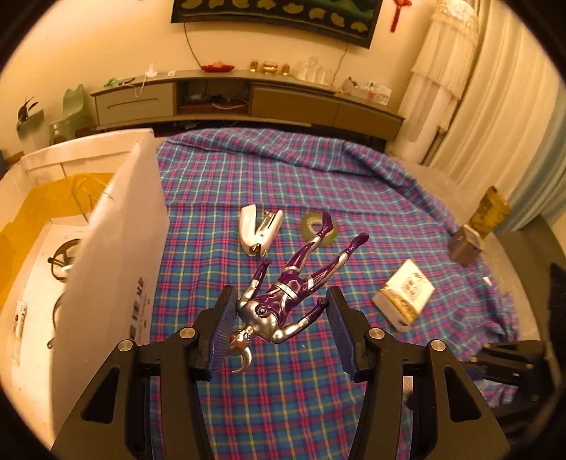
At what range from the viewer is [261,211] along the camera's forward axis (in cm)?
27.1

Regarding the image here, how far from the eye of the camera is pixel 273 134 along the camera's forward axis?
1.308 ft

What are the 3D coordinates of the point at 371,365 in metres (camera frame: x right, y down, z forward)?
(0.033, 0.047, 0.064)

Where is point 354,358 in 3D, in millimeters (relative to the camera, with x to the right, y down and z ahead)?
(28, 45, 67)

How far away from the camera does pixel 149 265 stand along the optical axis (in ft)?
0.55

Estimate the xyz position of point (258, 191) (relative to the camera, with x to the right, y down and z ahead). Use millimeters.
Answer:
(-31, -61, 303)

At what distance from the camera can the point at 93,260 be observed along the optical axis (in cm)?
8.0

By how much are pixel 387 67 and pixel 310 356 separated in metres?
2.09

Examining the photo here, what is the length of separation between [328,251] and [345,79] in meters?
1.77

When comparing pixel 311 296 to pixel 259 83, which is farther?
pixel 259 83

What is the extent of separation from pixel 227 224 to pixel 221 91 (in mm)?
1509

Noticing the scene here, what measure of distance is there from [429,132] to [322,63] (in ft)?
3.37

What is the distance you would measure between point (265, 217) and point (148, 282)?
141mm

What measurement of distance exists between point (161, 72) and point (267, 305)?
1.78 metres

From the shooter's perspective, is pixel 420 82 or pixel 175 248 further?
pixel 420 82

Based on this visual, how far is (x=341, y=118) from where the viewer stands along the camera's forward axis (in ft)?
4.30

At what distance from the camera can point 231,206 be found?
26.9 centimetres

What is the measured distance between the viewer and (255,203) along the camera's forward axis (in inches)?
10.86

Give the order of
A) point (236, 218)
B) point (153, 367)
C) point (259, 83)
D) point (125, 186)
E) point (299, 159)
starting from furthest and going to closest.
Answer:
point (259, 83) → point (299, 159) → point (236, 218) → point (125, 186) → point (153, 367)

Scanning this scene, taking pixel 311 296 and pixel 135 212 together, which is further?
pixel 311 296

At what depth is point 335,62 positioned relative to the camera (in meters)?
1.27

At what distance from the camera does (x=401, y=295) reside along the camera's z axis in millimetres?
196

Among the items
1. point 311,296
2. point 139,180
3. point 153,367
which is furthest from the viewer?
point 311,296
